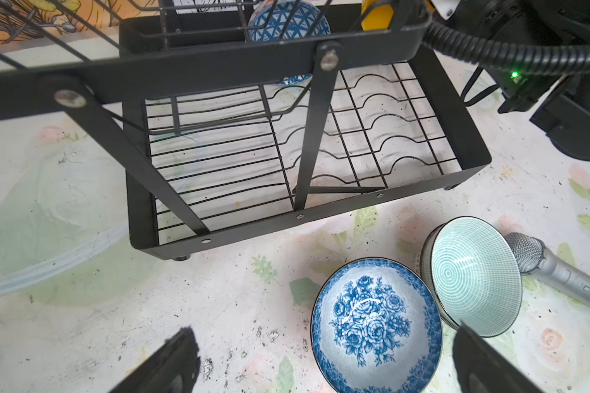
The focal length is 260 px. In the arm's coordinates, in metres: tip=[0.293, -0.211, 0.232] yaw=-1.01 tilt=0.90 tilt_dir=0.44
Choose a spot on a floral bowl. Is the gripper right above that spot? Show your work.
Floral bowl: at (375, 326)
Where the gripper would land: (295, 329)
Offset right in the image ≈ 0.085 m
Offset up in the image ≈ 0.001 m
Image right, in the arm's axes = (cos(yaw), sin(yaw)) = (cos(-1.01), sin(-1.01)) = (0.532, -0.847)
Image up, in the arm's axes = (-sin(yaw), cos(yaw)) = (0.847, 0.532)
Move = offset right × image right + offset up × image up = 0.085 × (0.532, -0.847) + 0.001 × (0.847, 0.532) = (0.046, -0.071) m
Target = tip + move = (0.293, -0.211) + (0.046, -0.071) = (0.339, -0.282) m
Length of the move = √(0.046² + (-0.071)²) = 0.085 m
Lined up (within 0.02 m)? 0.085 ≥ 0.02, so no
